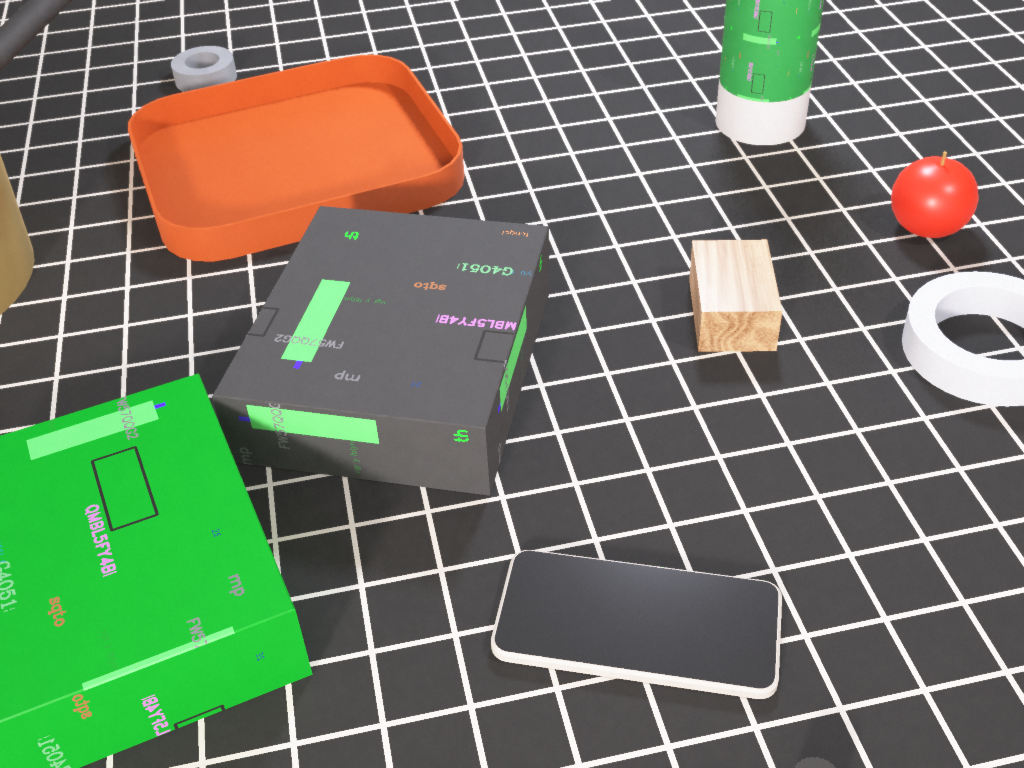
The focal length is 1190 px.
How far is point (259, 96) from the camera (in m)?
1.064
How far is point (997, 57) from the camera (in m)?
1.088
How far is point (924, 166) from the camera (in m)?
0.861
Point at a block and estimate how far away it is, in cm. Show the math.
Location: (734, 296)
Edge pixels: (691, 296), (778, 294)
Apparent size = sqrt((778 - 691)**2 + (296 - 294)**2) = 87 px
True size ~ 5.7 cm
Distance = focal length * true size / apparent size = 1190 * 5.7 / 87 = 78.0 cm
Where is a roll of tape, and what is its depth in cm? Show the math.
Location: (203, 68)
Edge pixels: (173, 73), (233, 60)
Apparent size = sqrt((233 - 173)**2 + (73 - 60)**2) = 61 px
True size ~ 5.5 cm
Distance = focal length * true size / apparent size = 1190 * 5.5 / 61 = 107.3 cm
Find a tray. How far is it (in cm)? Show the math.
Location: (291, 154)
Edge pixels: (146, 190), (442, 114)
Apparent size = sqrt((442 - 146)**2 + (190 - 114)**2) = 306 px
True size ~ 25.3 cm
Distance = focal length * true size / apparent size = 1190 * 25.3 / 306 = 98.4 cm
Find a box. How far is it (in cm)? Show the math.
Location: (390, 350)
Edge pixels: (252, 326), (528, 362)
Apparent size = sqrt((528 - 252)**2 + (362 - 326)**2) = 278 px
True size ~ 17.8 cm
Distance = focal length * true size / apparent size = 1190 * 17.8 / 278 = 76.2 cm
